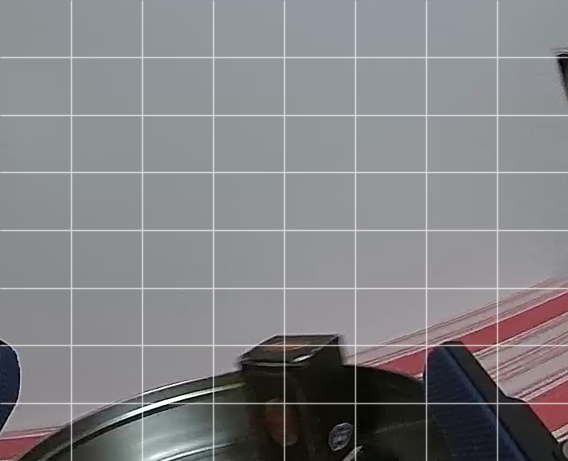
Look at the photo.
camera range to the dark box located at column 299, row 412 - 12 in
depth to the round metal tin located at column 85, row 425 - 12 in
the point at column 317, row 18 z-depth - 20 in
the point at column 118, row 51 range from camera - 18 in
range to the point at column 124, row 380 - 19 in
